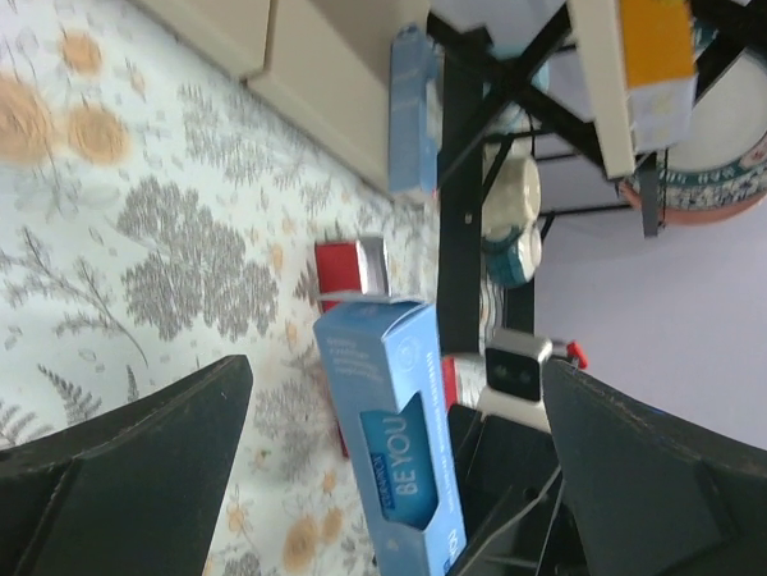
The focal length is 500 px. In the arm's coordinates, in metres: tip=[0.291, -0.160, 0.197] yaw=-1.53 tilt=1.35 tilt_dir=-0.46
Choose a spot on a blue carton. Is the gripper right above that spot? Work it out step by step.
Blue carton: at (379, 347)
Spot straight below the gripper: (38, 371)
Offset right in the image ≈ 0.028 m
Offset up in the image ≈ 0.009 m
Image right, in the arm's axes = (cos(yaw), sin(yaw)) = (cos(-1.53), sin(-1.53)) = (0.041, -0.999)
Image up, in the arm's axes = (-sin(yaw), cos(yaw)) = (0.999, 0.041)
Move = offset right · image right + offset up · image up = 0.028 · (0.041, -0.999) + 0.009 · (0.999, 0.041) = (0.010, -0.028) m
Target = tip + move = (0.291, -0.160) + (0.010, -0.028) = (0.301, -0.188) m
Distance to move = √(0.010² + (-0.028)²) = 0.030 m
Lined up (within 0.02 m)? 0.030 ≥ 0.02, so no
